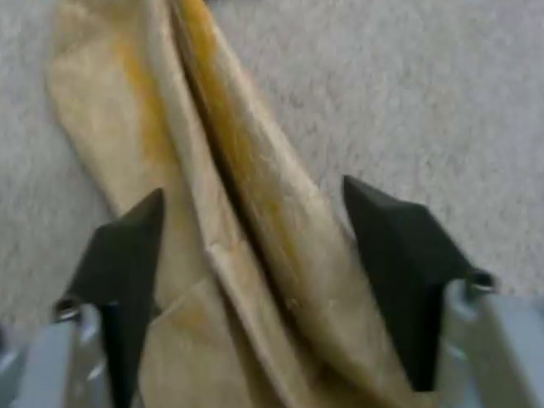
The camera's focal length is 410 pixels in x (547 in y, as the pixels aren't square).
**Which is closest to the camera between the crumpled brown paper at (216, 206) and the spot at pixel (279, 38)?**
crumpled brown paper at (216, 206)

